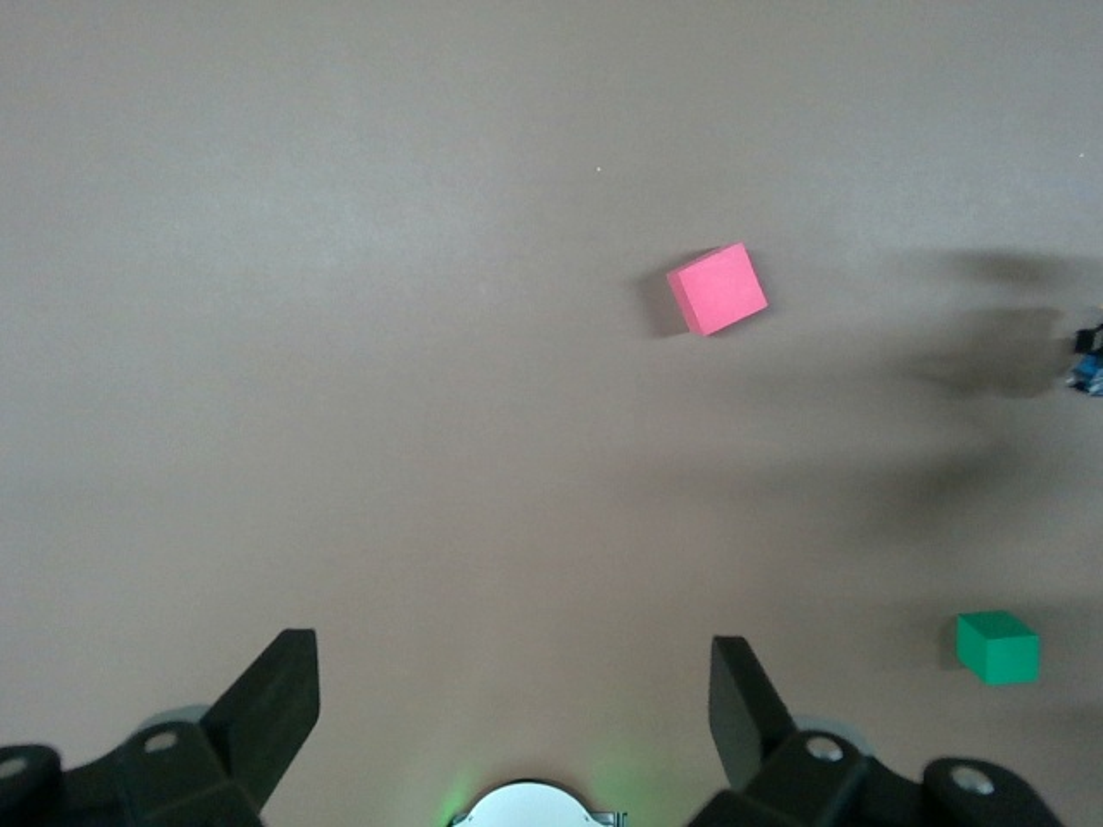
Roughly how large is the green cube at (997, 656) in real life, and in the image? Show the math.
Physical span ≈ 7.0 cm
Endpoints: (997, 612), (997, 684)
Span in the image = 684 − 612 = 72 px
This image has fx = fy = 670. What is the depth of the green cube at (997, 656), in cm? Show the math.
Depth = focal length × physical span ÷ span in the image = 670 × 7.0 ÷ 72 = 65.1 cm
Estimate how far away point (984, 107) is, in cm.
58.7
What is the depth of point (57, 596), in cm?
68.0
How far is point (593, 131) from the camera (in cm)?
59.1
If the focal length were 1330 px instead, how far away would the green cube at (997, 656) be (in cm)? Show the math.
Depth = focal length × physical span ÷ span in the image = 1330 × 7.0 ÷ 72 = 129.3 cm
